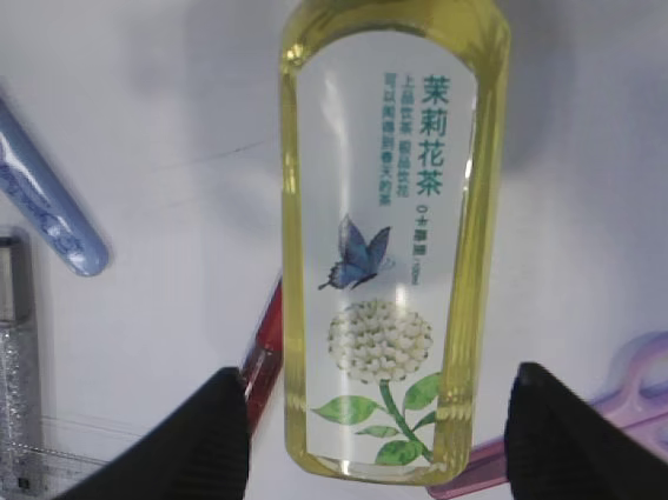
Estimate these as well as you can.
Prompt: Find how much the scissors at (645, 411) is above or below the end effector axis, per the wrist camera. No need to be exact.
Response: 7 centimetres down

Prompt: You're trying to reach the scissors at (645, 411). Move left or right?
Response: Right

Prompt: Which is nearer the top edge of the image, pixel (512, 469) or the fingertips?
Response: The fingertips

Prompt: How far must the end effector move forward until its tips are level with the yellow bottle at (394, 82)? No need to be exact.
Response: About 4 centimetres

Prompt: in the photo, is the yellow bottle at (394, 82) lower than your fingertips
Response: No

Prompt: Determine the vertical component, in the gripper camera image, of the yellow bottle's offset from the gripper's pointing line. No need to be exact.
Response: 6 centimetres up

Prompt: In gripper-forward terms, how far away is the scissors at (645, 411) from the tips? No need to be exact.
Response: About 7 centimetres

